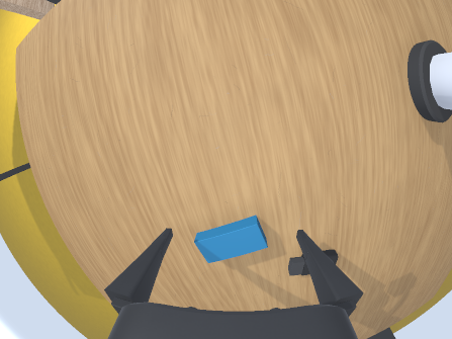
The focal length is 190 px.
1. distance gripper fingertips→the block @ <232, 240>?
Around 1.5 cm.
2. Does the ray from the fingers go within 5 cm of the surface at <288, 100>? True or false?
False.
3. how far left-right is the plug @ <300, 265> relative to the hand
6.6 cm to the right.
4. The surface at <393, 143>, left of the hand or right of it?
Right.
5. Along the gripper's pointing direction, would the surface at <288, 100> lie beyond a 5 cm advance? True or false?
False.
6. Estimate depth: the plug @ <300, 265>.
Around 16.2 cm.
